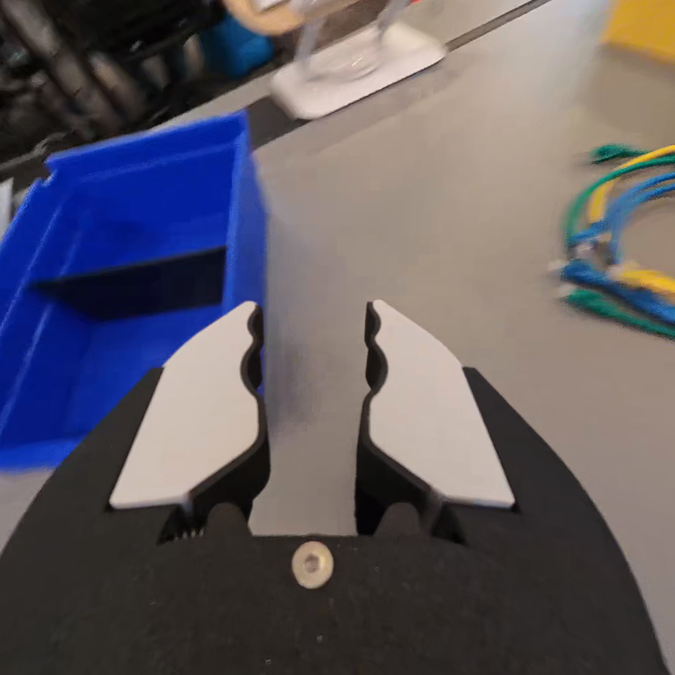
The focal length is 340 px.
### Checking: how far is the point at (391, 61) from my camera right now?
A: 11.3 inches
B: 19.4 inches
B

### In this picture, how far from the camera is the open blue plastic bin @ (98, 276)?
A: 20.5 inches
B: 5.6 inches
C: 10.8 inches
C

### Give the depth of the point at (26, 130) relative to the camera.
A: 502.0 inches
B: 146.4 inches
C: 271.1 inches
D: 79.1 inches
D

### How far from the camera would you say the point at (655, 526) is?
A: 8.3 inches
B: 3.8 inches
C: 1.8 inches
A

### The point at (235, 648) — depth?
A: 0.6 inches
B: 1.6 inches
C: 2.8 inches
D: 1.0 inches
B

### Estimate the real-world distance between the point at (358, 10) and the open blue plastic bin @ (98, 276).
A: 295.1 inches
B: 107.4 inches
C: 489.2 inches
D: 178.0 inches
B

